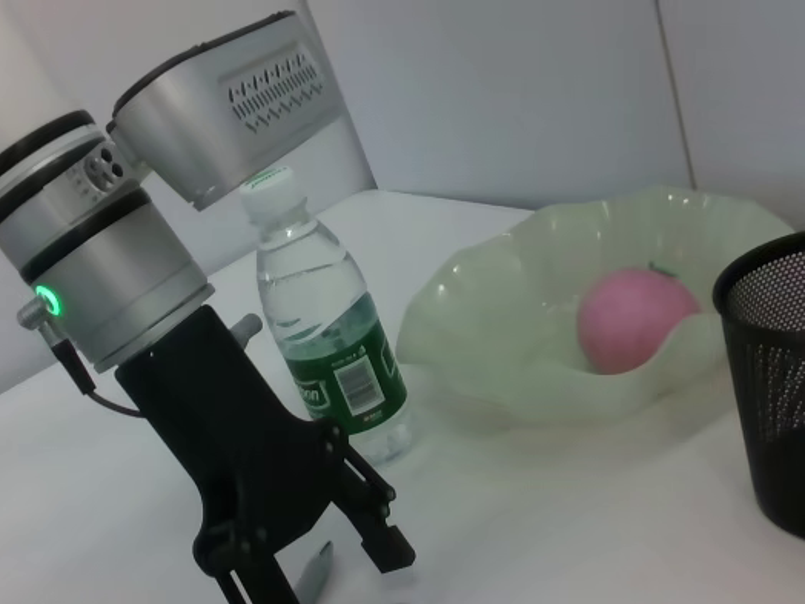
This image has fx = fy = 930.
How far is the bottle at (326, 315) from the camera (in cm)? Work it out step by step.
Actual span ~ 5.8 cm
Edge pixels: (274, 337), (371, 298)
Apparent span = sqrt((371 - 274)**2 + (337 - 298)**2) = 105 px
Distance = focal length * actual span / apparent span = 930 * 5.8 / 105 = 51.4 cm
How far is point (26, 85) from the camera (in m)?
0.319
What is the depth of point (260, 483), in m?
0.352
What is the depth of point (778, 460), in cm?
37.4
